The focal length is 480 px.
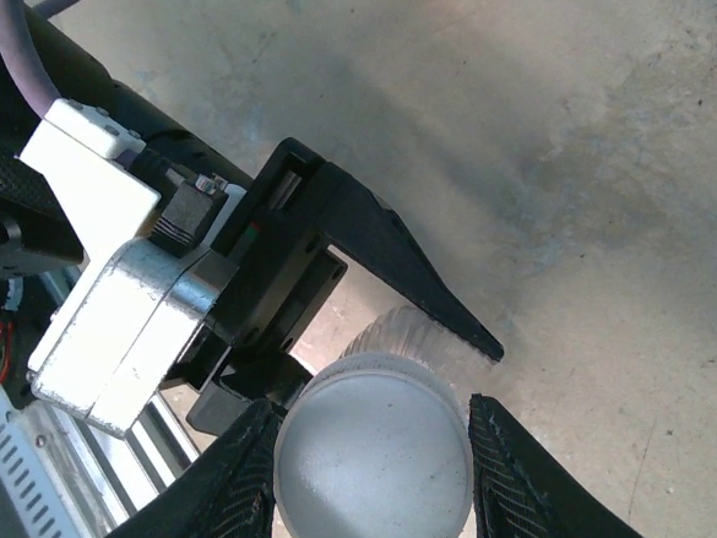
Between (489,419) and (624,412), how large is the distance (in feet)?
0.734

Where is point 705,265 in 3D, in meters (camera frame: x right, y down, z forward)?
(0.189, -0.002, 0.256)

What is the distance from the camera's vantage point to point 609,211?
0.274m

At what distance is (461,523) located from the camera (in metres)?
0.092

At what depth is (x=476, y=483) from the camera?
86mm

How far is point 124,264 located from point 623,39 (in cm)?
31.1

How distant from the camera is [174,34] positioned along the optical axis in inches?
15.46

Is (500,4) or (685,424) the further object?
(500,4)

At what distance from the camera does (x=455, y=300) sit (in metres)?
0.163

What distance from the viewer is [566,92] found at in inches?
11.42

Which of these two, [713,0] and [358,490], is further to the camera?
[713,0]

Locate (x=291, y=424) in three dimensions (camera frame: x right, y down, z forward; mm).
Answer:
(-13, 30, 95)

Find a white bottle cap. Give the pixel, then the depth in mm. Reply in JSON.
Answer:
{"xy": [374, 468], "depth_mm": 91}

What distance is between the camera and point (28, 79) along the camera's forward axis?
106mm

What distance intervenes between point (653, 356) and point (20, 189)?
308mm

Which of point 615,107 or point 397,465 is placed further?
point 615,107

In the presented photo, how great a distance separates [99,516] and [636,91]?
0.460 meters

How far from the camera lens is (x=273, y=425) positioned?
8.7cm
